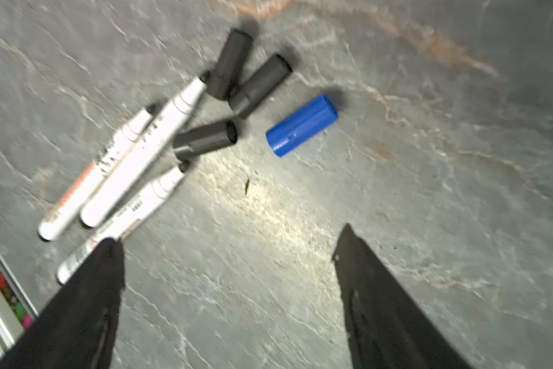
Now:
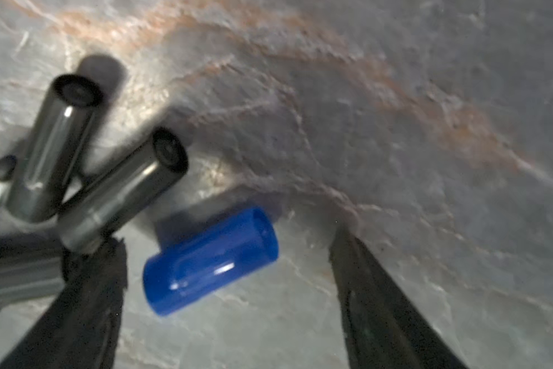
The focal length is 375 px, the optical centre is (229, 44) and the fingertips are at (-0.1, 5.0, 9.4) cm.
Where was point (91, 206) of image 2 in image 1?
[244, 92]
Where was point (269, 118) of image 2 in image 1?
[332, 47]
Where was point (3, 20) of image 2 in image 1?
[210, 9]
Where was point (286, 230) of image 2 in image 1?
[345, 114]
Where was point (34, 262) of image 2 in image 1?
[212, 130]
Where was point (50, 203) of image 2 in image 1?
[226, 93]
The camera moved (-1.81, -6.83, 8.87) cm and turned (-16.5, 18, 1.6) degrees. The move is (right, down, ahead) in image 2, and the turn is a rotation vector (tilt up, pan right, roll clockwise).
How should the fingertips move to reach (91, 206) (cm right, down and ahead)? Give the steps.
Match in image 1: (244, 92)
Lens distortion: small
Corrected for the turn = (244, 92) rotated by (16.5, -18, -1.6) degrees = (122, -17)
Shift in y = -17 - 206 = -223 px
Pixels from centre = -17 - 44 = -61 px
Depth = (focal length × move down - pixels from centre × move ahead) / shift = (375 × (-6.83) - (-61) × 8.87) / (-223) = (-2561.25 - (-541.07)) / (-223) = -2020.18 / (-223) = 9.1 cm
Right of the camera ≈ -3.3 cm
Down from the camera ≈ 3.7 cm
From the fingertips = (right, down, depth) - fingertips = (-3.3, 3.7, 9.1) - (-0.1, 5.0, 9.4) = (-3.2, -1.3, -0.3) cm
Between the fingers? maybe
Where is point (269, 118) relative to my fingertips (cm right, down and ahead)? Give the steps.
Match in image 1: (332, 47)
Lens distortion: small
Corrected for the turn = (332, 47) rotated by (16.5, -18, -1.6) degrees = (211, -64)
Shift in y = -64 - 118 = -182 px
Pixels from centre = -64 - 44 = -108 px
Depth = (focal length × move down - pixels from centre × move ahead) / shift = (375 × (-6.83) - (-108) × 8.87) / (-182) = (-2561.25 - (-957.96)) / (-182) = -1603.29 / (-182) = 8.8 cm
Right of the camera = (x - centre x) × depth / focal length = (269 - 229) × 8.8 / 375 = 0.9 cm
Down from the camera = (y - centre y) × depth / focal length = (118 - 44) × 8.8 / 375 = 1.7 cm
From the fingertips = (right, down, depth) - fingertips = (0.9, 1.7, 8.8) - (-0.1, 5.0, 9.4) = (1.0, -3.3, -0.6) cm
Between the fingers? no
